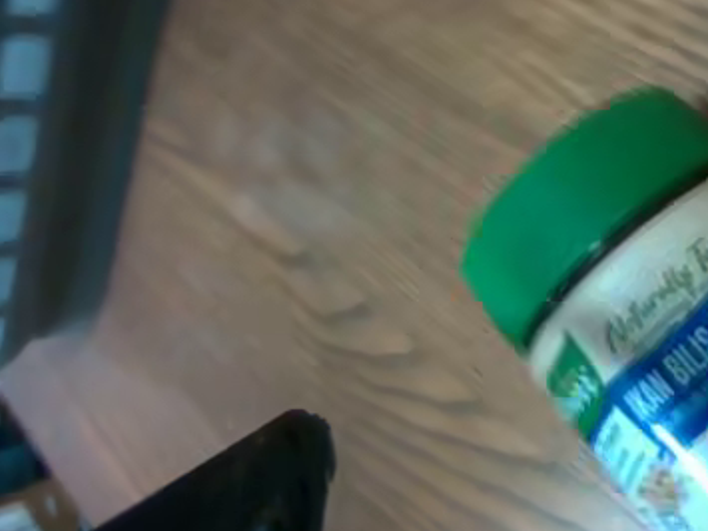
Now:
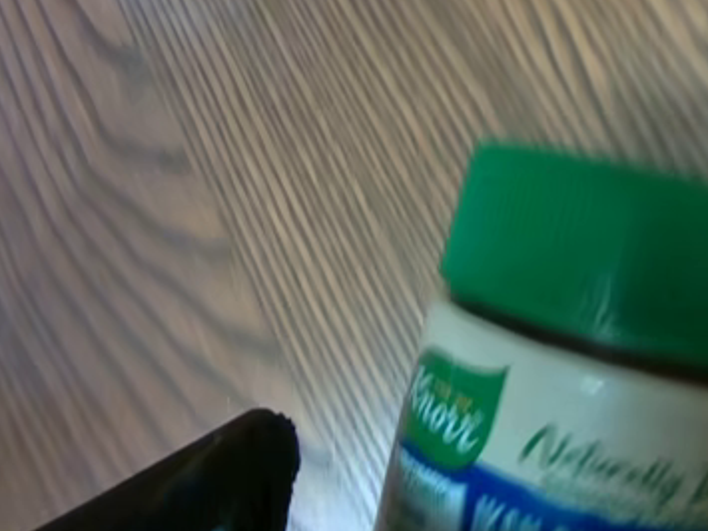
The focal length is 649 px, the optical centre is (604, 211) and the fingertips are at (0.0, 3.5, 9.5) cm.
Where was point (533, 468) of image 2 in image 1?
[623, 351]
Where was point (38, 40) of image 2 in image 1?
[256, 280]
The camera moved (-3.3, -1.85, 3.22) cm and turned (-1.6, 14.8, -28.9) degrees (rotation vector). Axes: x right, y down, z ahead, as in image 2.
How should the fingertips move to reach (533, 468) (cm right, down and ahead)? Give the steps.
Match in image 1: (623, 351)
Lens distortion: small
Without the rotation = (623, 351) rotated by (1.6, -14.8, 28.9) degrees = (391, 287)
Shift in y = 287 - 468 = -181 px
Pixels from centre = 287 - 211 = 76 px
Depth = (focal length * move down - pixels from centre * move ahead) / shift = (649 * (-1.85) - 76 * 3.22) / (-181) = (-1200.65 - 244.72) / (-181) = -1445.37 / (-181) = 8.0 cm
Right of the camera = (x - centre x) * depth / focal length = (533 - 604) * 8.0 / 649 = -0.9 cm
Down from the camera = (y - centre y) * depth / focal length = (468 - 211) * 8.0 / 649 = 3.2 cm
Offset = (right, down, depth) - fingertips = (-0.9, 3.2, 8.0) - (0.0, 3.5, 9.5) = (-0.9, -0.3, -1.5) cm
Would the fingertips close on that exact spot? yes
